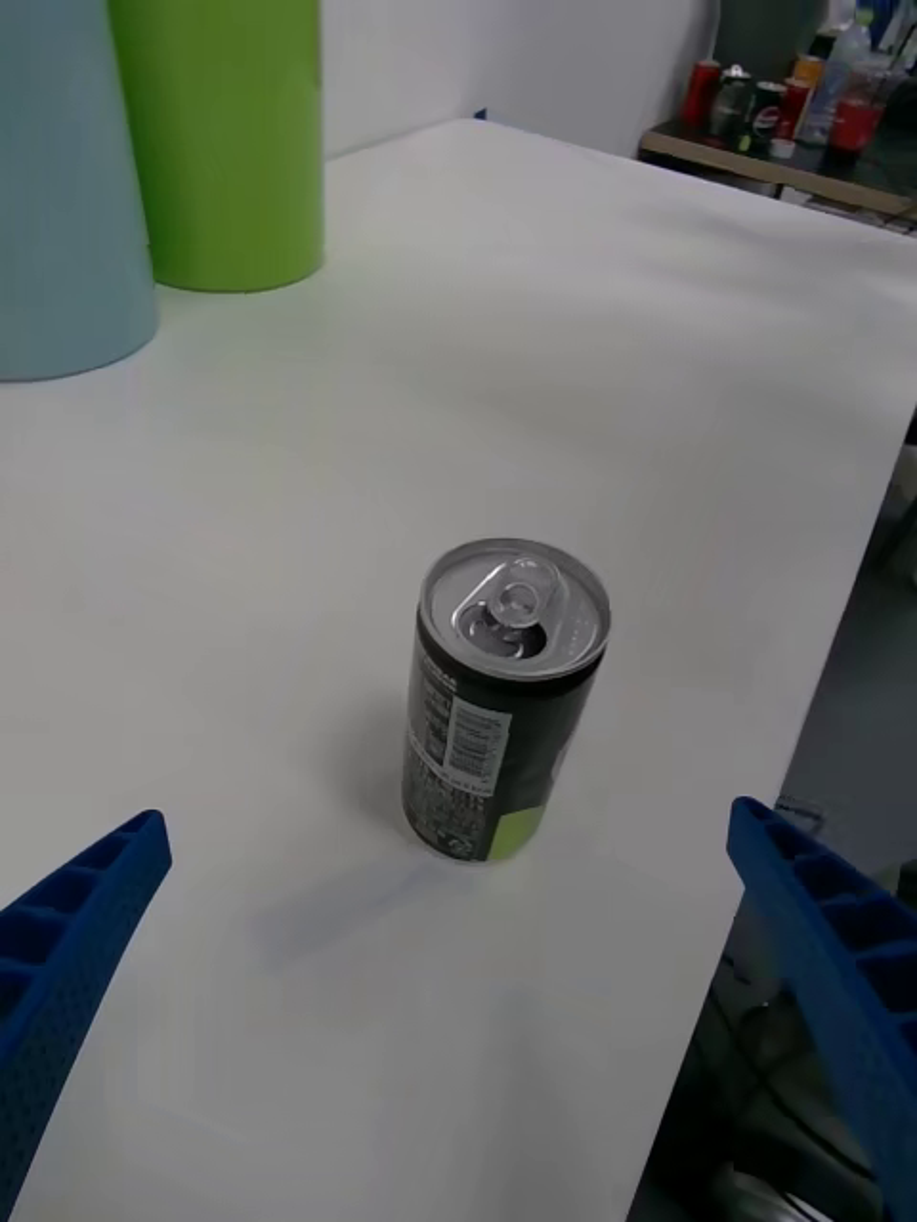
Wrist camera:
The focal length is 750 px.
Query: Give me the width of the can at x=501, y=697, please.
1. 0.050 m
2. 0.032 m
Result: 1
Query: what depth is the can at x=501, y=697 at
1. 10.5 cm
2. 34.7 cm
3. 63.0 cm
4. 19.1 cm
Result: 4
